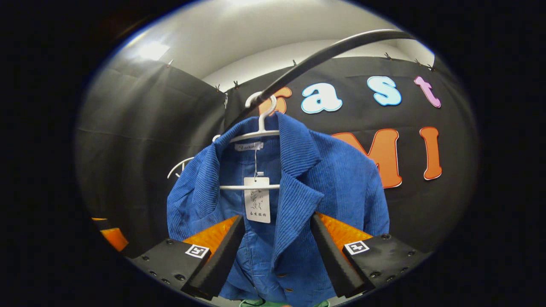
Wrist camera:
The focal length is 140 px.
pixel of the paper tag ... column 257, row 205
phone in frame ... No.
